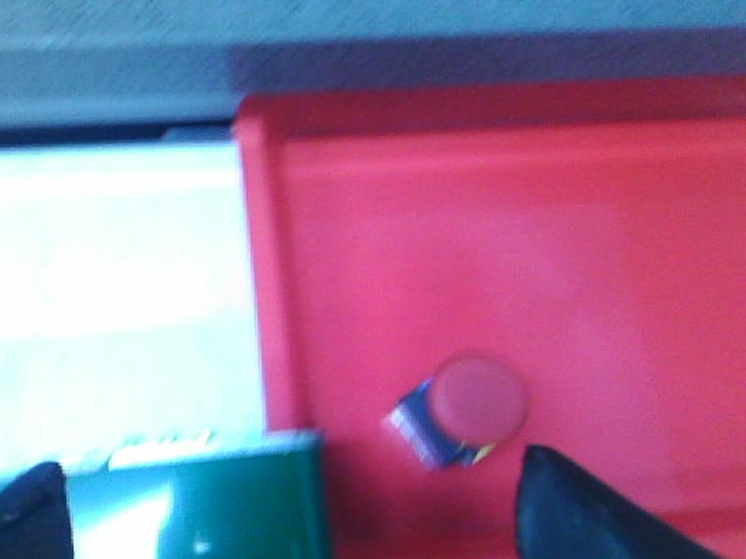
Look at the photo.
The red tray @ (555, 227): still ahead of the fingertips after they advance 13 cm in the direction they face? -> yes
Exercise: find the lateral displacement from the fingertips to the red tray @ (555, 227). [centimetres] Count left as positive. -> -13.7
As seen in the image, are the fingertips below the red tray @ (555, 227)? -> yes
